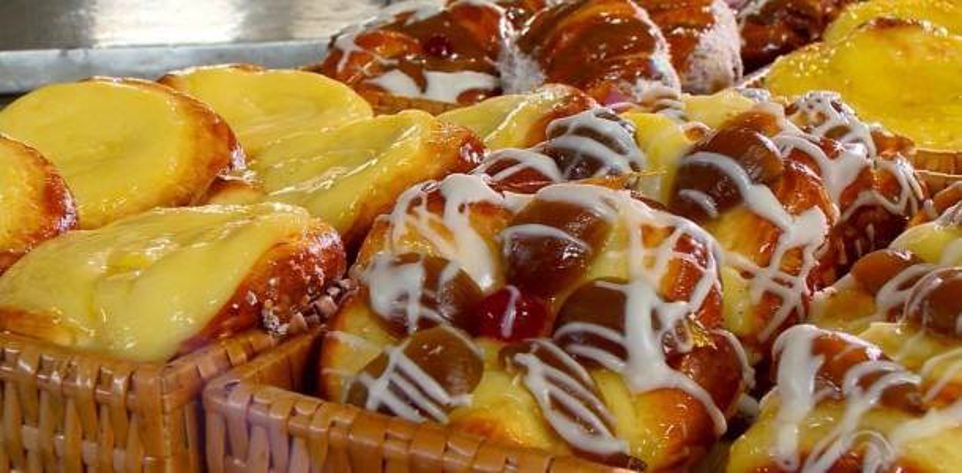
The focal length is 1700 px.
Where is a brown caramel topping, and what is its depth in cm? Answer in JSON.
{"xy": [420, 376], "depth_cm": 46.0}
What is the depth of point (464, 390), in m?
0.46
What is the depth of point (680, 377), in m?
0.47
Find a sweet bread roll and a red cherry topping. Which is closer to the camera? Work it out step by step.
Sweet bread roll: at (355, 167), depth ≈ 59.5 cm
Red cherry topping: at (513, 316), depth ≈ 47.5 cm
Depths: 47.5 < 59.5
Closer: red cherry topping
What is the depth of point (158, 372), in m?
0.47
